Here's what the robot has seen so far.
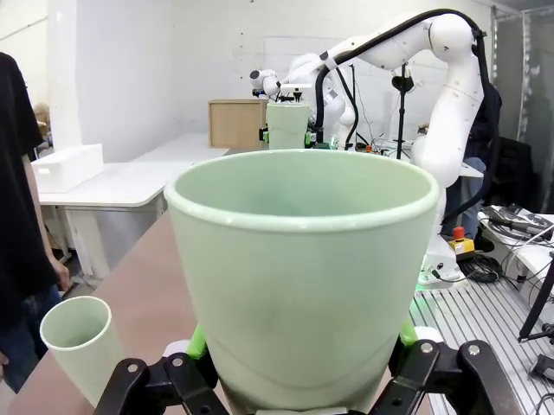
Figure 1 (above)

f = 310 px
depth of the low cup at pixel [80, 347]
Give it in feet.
0.8
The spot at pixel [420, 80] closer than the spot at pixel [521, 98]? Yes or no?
no
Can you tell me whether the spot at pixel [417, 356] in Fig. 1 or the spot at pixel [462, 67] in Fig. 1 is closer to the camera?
spot at pixel [417, 356] in Fig. 1
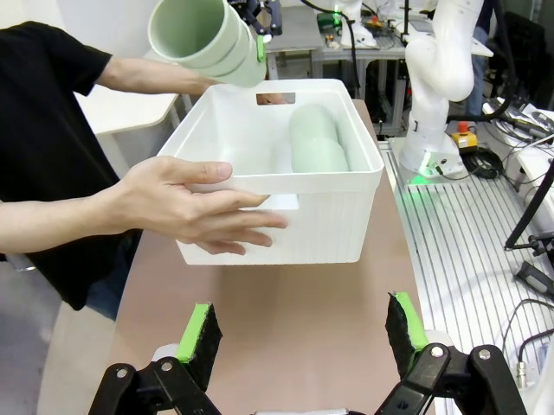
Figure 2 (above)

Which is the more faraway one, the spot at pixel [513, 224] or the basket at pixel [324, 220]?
spot at pixel [513, 224]
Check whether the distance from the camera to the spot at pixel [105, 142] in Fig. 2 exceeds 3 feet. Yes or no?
yes
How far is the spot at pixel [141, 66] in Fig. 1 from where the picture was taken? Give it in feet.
7.5
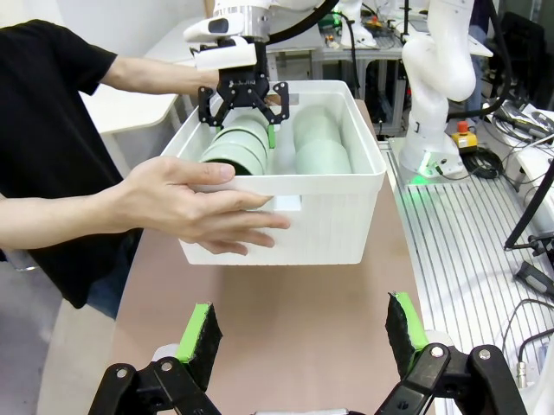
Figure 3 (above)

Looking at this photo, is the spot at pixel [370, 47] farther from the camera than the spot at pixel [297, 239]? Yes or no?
yes
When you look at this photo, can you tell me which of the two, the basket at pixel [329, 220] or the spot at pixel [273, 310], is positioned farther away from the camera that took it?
spot at pixel [273, 310]
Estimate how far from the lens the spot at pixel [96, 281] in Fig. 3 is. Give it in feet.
2.2
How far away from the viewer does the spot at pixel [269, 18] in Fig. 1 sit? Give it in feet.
10.1
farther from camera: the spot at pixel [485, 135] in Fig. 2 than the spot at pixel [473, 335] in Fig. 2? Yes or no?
yes
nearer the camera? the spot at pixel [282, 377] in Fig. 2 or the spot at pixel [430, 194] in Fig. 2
spot at pixel [282, 377] in Fig. 2
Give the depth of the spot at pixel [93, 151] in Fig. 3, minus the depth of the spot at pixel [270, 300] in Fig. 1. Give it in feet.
1.8
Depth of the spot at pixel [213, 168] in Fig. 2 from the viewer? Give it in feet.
1.0
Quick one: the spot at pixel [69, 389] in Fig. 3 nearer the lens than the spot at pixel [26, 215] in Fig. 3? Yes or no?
no
